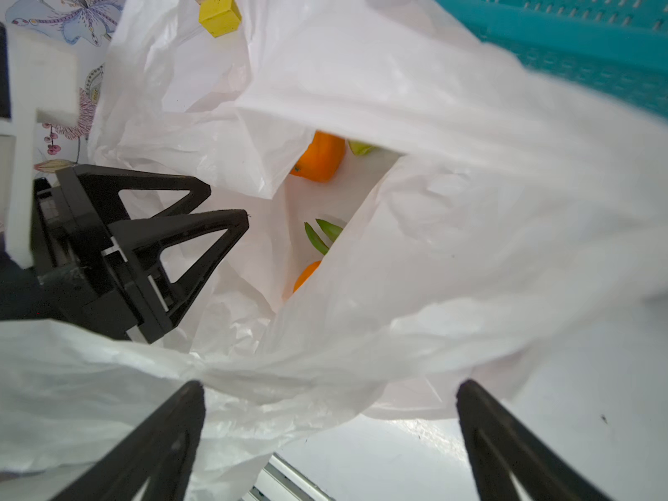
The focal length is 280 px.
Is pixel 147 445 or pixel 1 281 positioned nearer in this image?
pixel 147 445

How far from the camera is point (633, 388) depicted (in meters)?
0.197

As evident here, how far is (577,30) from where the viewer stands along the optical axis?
13.6 cm

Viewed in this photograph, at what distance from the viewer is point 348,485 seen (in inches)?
10.44

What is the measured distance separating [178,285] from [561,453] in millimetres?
283

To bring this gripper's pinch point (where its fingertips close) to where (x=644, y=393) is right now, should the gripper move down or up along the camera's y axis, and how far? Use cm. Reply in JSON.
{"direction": "down", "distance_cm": 4.2}

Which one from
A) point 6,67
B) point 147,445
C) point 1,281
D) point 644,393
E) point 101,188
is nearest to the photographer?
point 147,445

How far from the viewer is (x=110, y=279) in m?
0.141

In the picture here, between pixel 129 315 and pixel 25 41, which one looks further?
pixel 129 315

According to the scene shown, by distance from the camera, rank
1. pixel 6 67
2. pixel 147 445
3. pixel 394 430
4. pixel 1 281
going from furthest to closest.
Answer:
pixel 394 430, pixel 1 281, pixel 6 67, pixel 147 445

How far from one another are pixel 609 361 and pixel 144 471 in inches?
10.74

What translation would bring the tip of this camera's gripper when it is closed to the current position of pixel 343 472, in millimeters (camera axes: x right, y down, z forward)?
(12, 146, 172)

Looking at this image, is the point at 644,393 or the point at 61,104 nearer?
the point at 61,104

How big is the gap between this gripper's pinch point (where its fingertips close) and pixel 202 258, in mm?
123

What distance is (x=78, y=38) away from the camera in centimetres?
48.6

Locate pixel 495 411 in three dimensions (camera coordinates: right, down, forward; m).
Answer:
(0.044, 0.041, 0.079)

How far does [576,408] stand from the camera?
0.681ft

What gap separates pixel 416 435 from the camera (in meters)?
0.247

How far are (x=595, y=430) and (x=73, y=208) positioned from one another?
0.349 metres

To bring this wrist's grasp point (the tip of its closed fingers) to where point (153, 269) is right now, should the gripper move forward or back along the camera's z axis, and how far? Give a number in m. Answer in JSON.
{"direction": "forward", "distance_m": 0.049}

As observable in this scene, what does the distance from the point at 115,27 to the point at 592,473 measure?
886 mm

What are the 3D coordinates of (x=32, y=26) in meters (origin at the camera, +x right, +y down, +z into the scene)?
(-0.501, -0.348, 0.435)

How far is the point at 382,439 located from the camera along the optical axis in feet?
0.845

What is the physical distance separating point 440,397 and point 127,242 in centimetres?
24.6

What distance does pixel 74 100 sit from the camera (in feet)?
0.374

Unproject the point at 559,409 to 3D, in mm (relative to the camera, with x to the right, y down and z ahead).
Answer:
(162, 107, 211)

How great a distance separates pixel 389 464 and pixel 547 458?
0.230m
